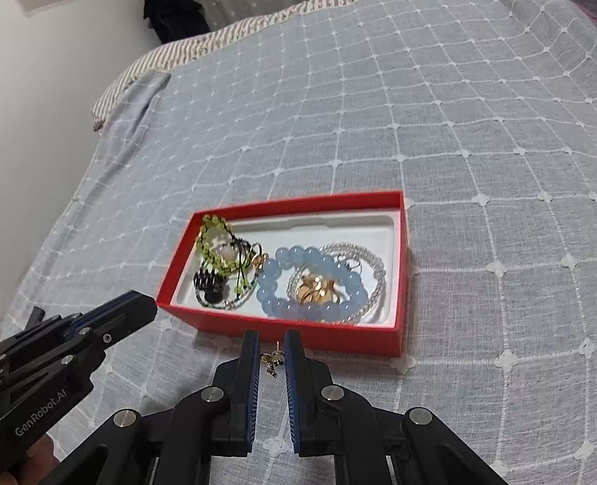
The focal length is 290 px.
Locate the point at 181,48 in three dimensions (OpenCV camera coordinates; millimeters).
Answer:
(-400, -720, 800)

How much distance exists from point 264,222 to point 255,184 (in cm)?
13.6

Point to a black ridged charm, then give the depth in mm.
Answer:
[208, 282], 202 mm

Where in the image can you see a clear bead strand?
(375, 286)

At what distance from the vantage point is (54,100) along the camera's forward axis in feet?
3.865

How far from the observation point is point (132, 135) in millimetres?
733

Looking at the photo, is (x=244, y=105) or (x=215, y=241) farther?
(x=244, y=105)

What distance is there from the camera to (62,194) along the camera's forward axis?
1318mm

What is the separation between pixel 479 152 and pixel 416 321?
0.203 meters

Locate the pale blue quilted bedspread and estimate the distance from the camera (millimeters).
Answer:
(492,160), 237 millimeters

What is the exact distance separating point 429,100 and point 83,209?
0.808 meters

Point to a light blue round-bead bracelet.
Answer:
(310, 286)

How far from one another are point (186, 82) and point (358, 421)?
3.185 feet

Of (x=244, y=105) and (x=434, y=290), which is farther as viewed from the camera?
(x=244, y=105)

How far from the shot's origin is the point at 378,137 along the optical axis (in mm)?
325

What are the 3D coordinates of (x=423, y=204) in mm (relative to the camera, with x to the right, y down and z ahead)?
(112, -35, 239)

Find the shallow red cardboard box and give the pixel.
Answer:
(282, 330)

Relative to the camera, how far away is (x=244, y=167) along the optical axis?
38.3 centimetres

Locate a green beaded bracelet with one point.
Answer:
(215,249)

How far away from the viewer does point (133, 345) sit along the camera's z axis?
25.2 cm

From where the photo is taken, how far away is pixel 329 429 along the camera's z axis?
6.5 cm

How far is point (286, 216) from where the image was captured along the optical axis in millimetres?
219

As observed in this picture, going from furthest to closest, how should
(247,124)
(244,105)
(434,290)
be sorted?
(244,105) > (247,124) > (434,290)
